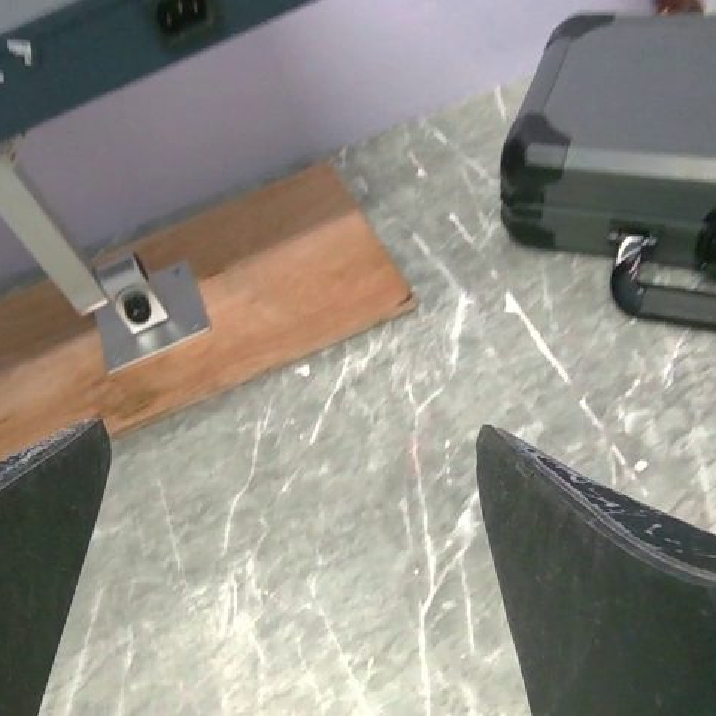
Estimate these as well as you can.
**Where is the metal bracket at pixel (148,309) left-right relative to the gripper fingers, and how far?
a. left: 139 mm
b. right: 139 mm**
a

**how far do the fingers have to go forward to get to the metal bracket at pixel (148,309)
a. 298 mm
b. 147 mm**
a

